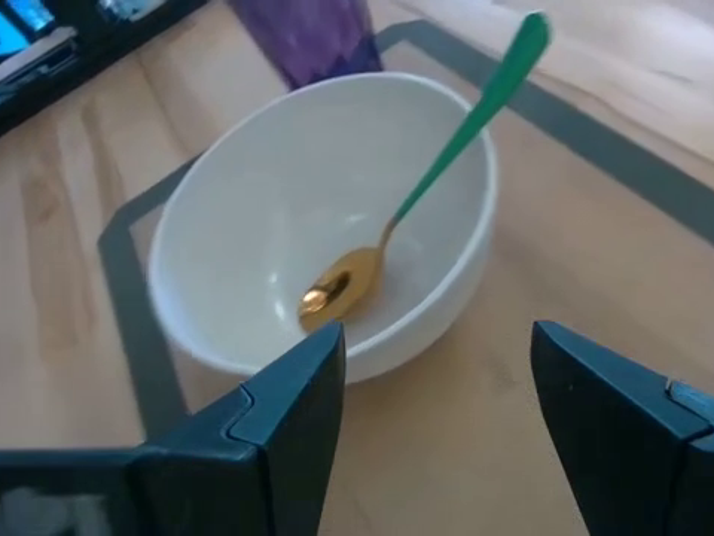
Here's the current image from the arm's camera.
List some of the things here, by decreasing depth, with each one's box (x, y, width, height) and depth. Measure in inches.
- purple cup: [228, 0, 154, 89]; 10.8 in
- white bowl: [149, 73, 349, 310]; 9.8 in
- gold spoon green handle: [298, 12, 252, 320]; 8.9 in

